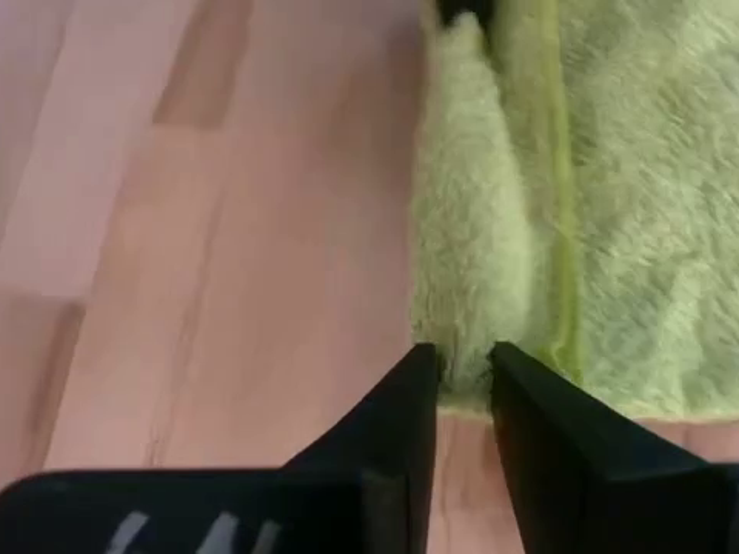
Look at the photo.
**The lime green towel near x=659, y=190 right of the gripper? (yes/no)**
Yes.

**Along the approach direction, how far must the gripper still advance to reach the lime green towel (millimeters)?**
54 millimeters.

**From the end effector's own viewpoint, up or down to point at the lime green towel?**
Up.

